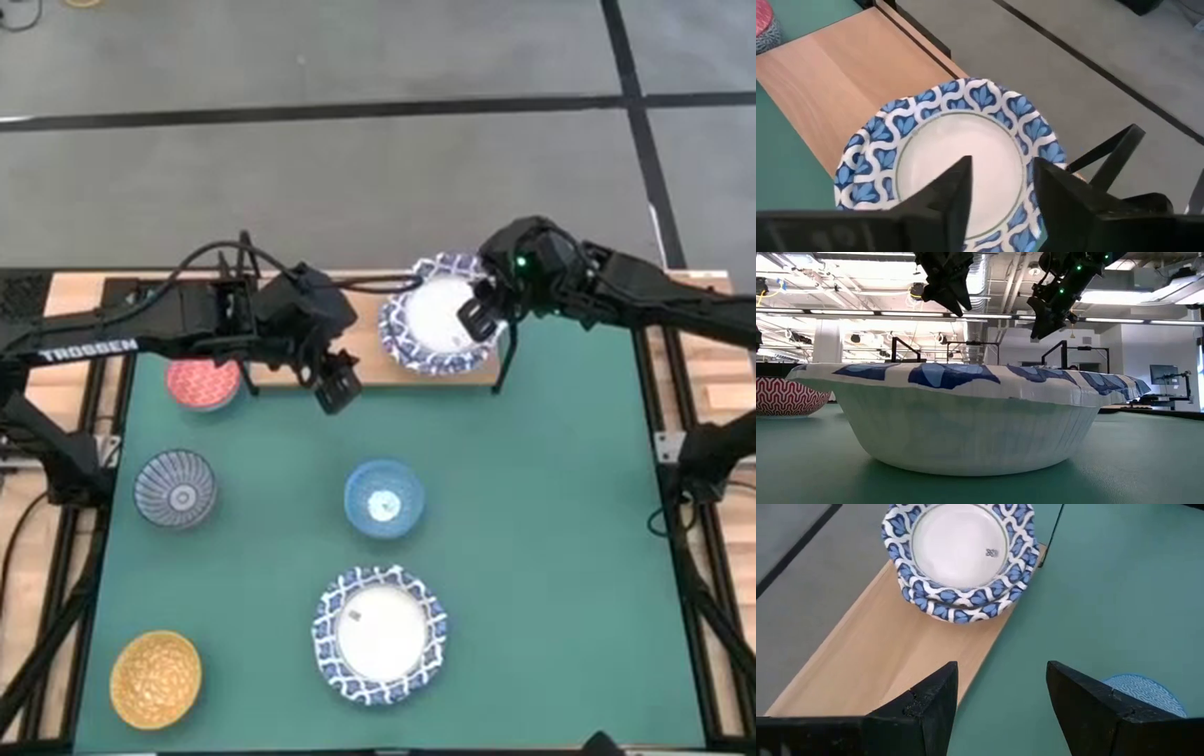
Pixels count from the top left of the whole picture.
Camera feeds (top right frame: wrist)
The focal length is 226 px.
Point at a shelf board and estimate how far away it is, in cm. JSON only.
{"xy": [846, 63], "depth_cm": 35.2}
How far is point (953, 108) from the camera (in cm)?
26.1
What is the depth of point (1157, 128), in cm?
148.4
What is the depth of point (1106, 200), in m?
0.064
